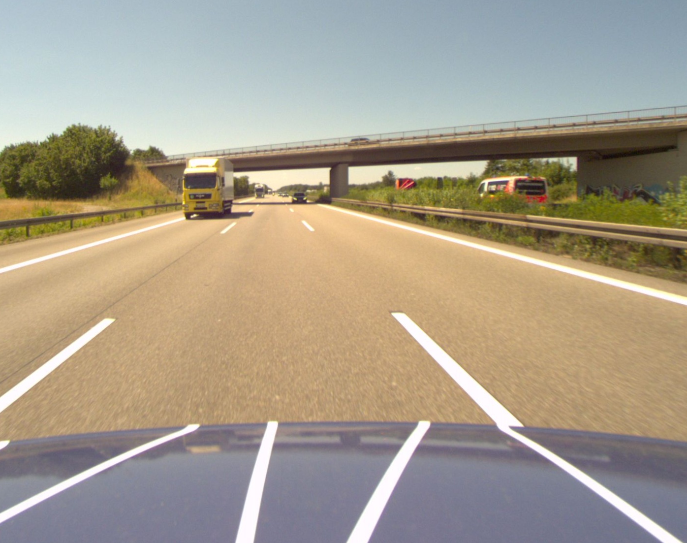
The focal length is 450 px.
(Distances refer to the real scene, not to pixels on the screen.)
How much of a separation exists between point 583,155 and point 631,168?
486 cm

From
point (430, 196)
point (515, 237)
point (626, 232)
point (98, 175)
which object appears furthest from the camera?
point (98, 175)

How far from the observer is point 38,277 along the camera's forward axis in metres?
8.57

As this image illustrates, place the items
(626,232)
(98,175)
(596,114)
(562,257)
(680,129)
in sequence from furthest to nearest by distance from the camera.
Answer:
(98,175)
(596,114)
(680,129)
(562,257)
(626,232)

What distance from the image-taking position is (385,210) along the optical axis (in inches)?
1090

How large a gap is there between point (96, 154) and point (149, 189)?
363 inches

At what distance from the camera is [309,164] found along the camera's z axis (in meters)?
53.6

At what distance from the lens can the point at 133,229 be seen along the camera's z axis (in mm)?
20156

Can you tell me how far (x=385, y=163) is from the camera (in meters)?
53.2

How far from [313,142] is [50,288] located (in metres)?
45.1

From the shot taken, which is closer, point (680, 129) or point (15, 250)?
point (15, 250)

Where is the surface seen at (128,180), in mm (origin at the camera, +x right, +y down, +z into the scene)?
(-32967, -13461, 62724)

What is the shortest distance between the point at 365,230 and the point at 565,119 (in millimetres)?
27041

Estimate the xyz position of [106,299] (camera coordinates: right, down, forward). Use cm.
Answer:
(-389, 48, 692)

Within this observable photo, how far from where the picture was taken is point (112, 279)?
28.2 ft

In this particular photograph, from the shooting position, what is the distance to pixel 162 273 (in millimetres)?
8886

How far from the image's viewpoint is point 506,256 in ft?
36.5

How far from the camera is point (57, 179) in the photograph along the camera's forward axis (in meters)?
56.9

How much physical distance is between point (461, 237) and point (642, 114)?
2778 cm

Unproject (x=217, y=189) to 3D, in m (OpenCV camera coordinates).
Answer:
(-7.83, -4.91, 26.09)

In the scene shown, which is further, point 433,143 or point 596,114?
point 433,143

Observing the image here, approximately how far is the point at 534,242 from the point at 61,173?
6252 centimetres
